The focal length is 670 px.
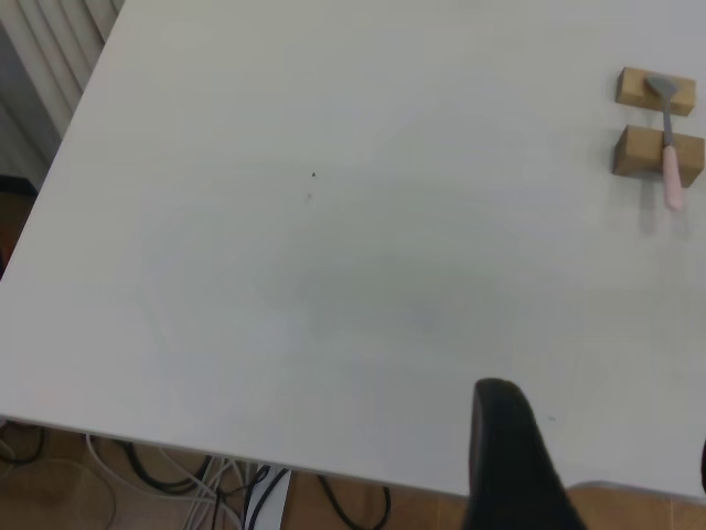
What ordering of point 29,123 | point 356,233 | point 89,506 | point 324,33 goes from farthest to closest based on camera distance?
1. point 89,506
2. point 29,123
3. point 324,33
4. point 356,233

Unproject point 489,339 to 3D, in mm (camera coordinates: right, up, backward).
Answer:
(96, -50, -504)

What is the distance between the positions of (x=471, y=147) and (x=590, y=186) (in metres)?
0.104

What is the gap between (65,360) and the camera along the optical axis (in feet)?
1.627

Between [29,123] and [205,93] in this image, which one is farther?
[29,123]

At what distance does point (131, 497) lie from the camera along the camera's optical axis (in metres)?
1.447

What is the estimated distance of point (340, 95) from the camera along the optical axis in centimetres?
61.3

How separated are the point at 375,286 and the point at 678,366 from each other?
22.8 centimetres

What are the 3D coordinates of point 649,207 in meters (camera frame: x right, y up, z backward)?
(0.236, 0.054, -0.558)

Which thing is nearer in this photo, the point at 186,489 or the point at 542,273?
the point at 542,273

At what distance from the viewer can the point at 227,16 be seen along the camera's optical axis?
2.160 feet

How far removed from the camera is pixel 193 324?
20.06 inches

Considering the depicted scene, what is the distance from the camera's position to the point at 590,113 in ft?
1.980

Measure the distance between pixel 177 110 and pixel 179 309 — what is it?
0.196 m

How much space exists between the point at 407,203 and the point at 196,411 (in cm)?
23.4

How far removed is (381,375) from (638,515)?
1100mm

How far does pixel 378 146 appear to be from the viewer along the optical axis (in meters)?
0.587

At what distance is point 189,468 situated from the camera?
147.3 cm

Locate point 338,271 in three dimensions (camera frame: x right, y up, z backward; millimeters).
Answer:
(-18, 2, -531)

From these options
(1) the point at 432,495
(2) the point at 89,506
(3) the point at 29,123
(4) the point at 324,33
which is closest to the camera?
(1) the point at 432,495

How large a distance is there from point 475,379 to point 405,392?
5.2 centimetres

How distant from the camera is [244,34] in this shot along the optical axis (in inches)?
25.49
